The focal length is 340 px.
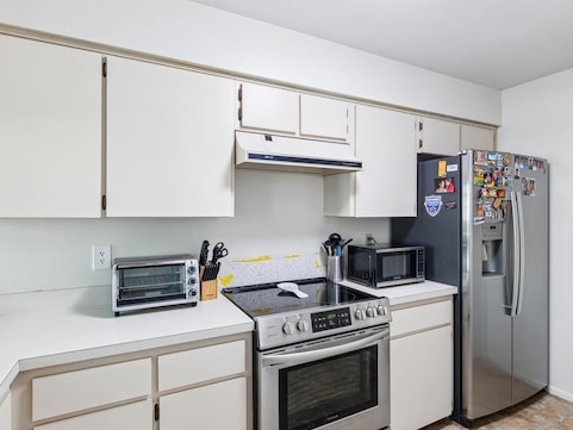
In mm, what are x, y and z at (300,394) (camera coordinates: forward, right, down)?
(1620, 71, 864)

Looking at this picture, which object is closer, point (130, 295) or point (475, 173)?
point (130, 295)

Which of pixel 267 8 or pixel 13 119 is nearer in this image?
pixel 13 119

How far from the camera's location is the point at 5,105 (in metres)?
1.42

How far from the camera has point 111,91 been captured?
1580 mm

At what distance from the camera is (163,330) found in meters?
1.42

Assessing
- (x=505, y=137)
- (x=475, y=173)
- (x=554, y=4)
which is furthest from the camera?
(x=505, y=137)

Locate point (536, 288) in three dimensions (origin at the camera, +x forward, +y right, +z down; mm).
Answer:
(2434, 1840, 543)

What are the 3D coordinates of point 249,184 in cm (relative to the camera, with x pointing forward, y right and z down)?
(219, -24, -20)

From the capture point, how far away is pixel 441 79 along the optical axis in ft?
8.41

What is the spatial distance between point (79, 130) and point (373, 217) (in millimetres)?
1842

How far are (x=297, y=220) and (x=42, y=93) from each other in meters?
1.54

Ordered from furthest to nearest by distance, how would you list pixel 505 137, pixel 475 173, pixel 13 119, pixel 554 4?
pixel 505 137 → pixel 475 173 → pixel 554 4 → pixel 13 119

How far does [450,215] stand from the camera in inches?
87.8

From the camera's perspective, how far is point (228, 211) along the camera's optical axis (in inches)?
72.0

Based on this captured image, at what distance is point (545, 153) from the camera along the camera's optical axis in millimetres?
2597

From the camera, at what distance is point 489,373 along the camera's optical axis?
2181 mm

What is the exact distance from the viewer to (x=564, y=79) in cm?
248

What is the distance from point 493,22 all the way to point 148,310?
7.92 feet

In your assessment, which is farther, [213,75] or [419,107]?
[419,107]

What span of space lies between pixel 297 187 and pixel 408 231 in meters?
0.96

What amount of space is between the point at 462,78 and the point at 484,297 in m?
1.69

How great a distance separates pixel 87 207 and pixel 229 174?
68 centimetres
